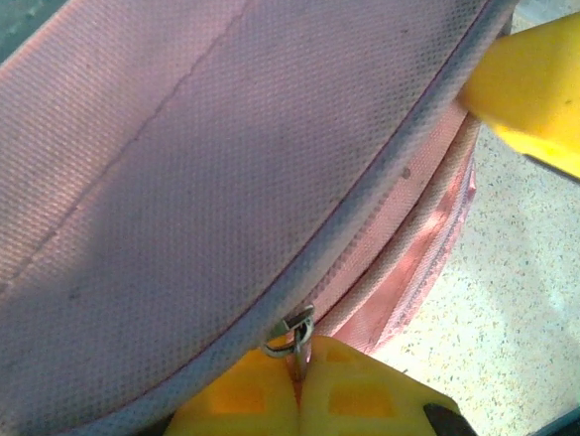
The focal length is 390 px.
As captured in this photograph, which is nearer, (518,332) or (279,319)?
(279,319)

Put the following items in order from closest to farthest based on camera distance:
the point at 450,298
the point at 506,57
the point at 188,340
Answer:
the point at 188,340 < the point at 506,57 < the point at 450,298

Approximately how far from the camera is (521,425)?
32.5 centimetres

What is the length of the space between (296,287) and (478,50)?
60 mm

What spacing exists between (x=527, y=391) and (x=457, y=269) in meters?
0.147

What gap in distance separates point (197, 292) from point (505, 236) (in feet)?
0.993

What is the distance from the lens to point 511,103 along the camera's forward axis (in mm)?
97

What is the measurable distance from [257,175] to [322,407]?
0.136 ft

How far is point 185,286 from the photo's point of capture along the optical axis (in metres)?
0.068

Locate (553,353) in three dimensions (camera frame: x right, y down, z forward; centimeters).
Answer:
(23.9, 12.2, 34.3)

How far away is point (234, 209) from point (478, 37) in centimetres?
6.0

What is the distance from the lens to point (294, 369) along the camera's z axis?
0.243ft

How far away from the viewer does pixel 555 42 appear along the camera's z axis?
0.093 meters

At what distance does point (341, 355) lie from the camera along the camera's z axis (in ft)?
0.264

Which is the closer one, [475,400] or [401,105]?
[401,105]

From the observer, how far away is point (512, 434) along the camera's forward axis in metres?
0.320

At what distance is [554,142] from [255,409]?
0.302 ft

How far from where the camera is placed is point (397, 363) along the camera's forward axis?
259 mm

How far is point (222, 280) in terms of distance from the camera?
67 mm

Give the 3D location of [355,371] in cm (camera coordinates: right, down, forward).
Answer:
(1.2, 2.9, 7.3)

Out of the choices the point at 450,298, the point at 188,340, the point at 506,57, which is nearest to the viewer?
the point at 188,340

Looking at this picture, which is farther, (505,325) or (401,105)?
(505,325)

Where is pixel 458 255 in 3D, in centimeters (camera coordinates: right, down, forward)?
(12.3, 2.8, 28.1)
